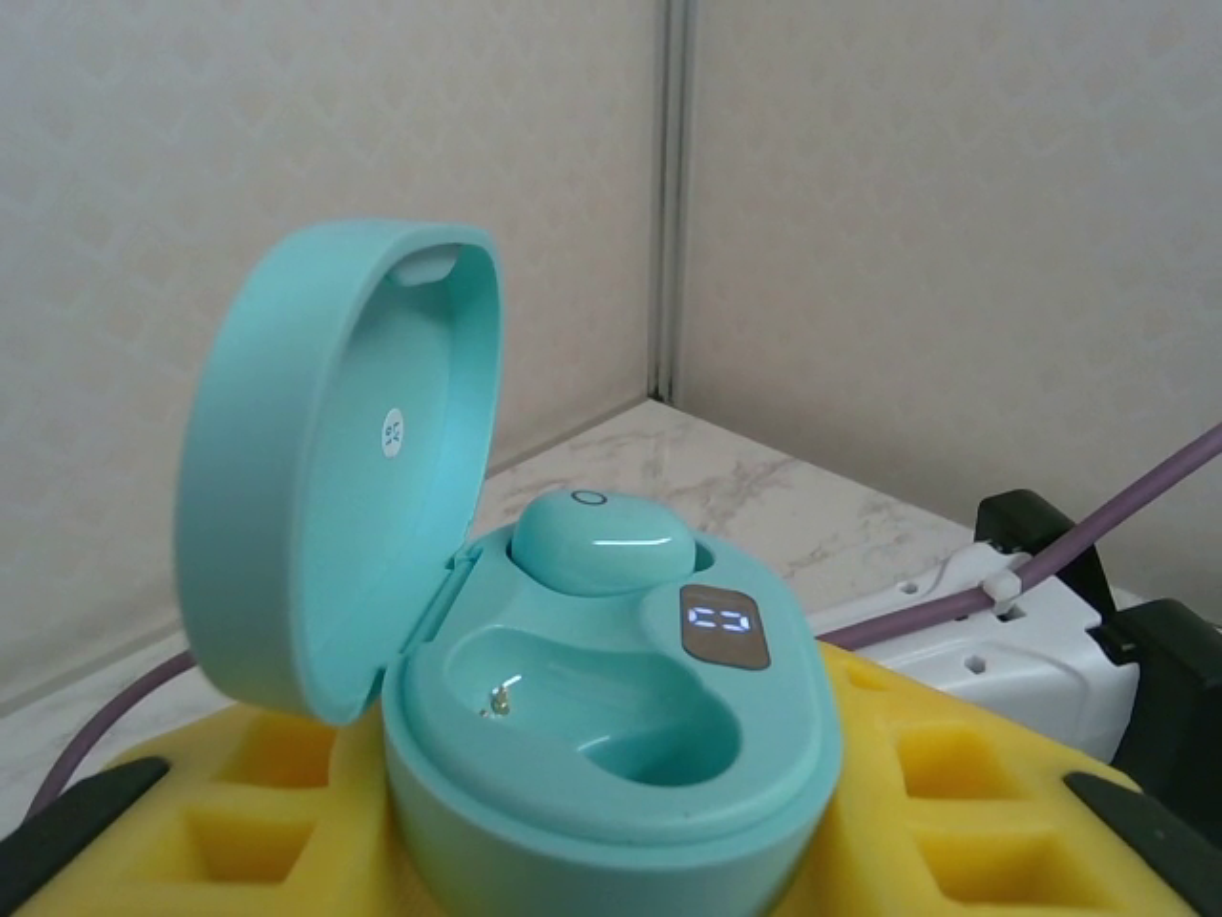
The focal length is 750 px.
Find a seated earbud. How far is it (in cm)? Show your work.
Location: (587, 543)
Endpoints: (512, 543), (694, 543)
Size in the image = 694 - 512 = 182 px
True size ~ 2.1 cm
Depth = focal length * true size / size in the image = 750 * 2.1 / 182 = 8.7 cm
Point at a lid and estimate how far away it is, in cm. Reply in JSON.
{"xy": [358, 291], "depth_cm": 5.1}
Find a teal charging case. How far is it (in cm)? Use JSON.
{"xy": [600, 682], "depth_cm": 6.8}
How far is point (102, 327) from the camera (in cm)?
54.7
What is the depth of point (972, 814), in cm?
5.5
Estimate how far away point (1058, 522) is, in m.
0.243
